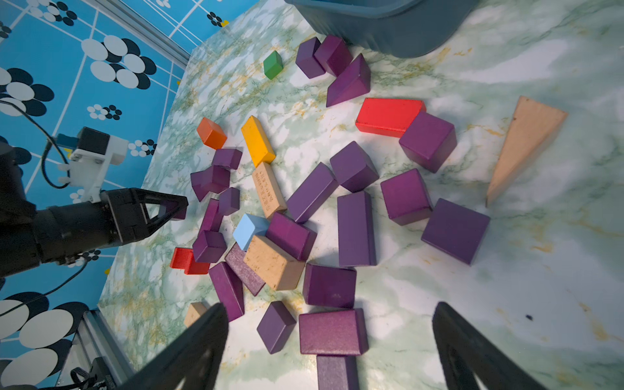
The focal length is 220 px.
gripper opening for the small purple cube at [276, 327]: 3 centimetres
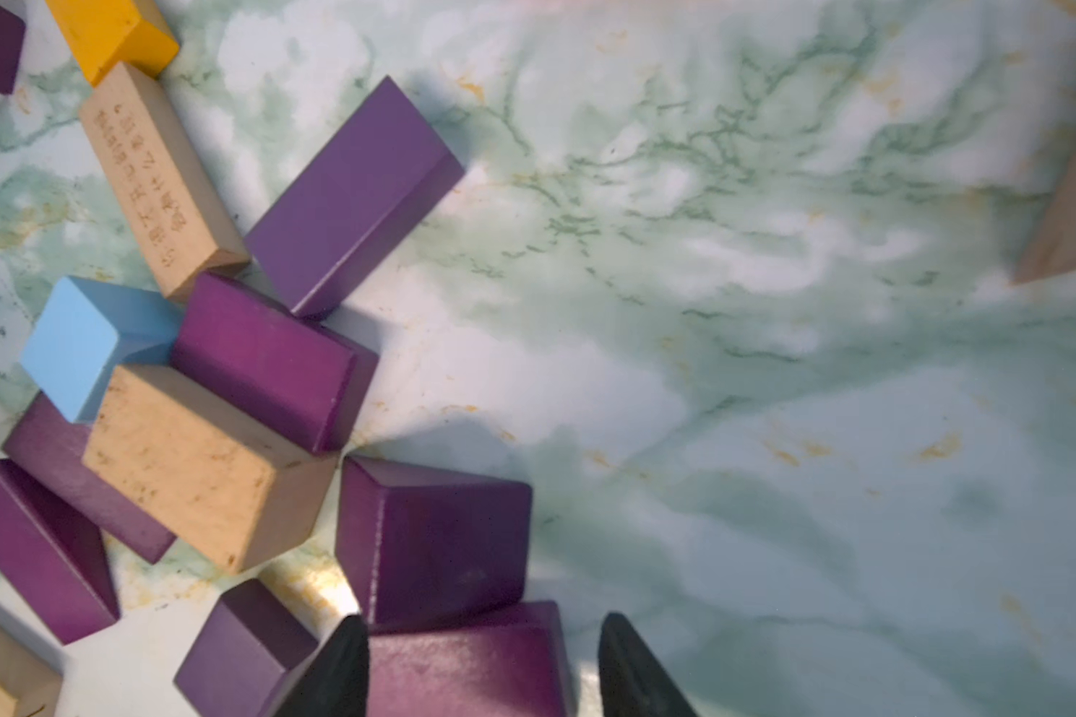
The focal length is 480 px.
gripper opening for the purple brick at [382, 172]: 3 centimetres
